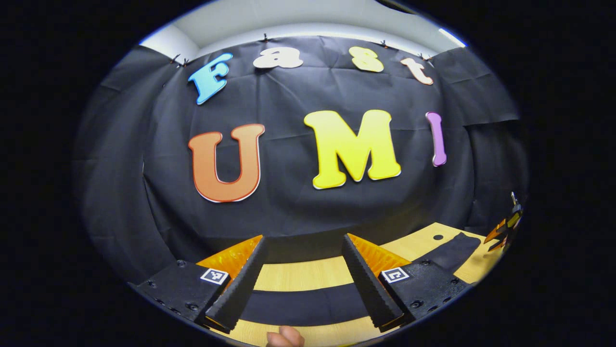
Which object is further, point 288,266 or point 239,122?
point 288,266

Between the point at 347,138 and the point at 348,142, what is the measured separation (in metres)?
0.017

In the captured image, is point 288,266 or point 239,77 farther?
point 288,266

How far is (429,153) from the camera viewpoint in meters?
0.585

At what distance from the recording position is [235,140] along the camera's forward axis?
0.495 m

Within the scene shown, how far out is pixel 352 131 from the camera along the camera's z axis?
0.536 m

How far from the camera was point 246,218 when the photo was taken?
50.3cm

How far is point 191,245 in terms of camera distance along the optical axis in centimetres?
47.9

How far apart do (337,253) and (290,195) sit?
358 mm

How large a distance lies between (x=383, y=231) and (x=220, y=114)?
0.878 metres

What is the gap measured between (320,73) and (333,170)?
470 millimetres

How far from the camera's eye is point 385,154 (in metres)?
0.554

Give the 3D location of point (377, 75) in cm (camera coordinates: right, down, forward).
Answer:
(34.6, -56.5, 55.3)

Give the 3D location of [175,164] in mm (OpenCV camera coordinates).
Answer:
(-539, -54, 459)

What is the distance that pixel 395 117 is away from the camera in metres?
0.563

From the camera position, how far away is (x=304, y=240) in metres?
0.535

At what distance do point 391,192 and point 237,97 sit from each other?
2.475 feet

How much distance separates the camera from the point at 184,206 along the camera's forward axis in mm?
467

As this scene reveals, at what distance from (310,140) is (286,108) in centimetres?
16.4

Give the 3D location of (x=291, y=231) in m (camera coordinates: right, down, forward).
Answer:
(-0.057, 0.225, 0.524)
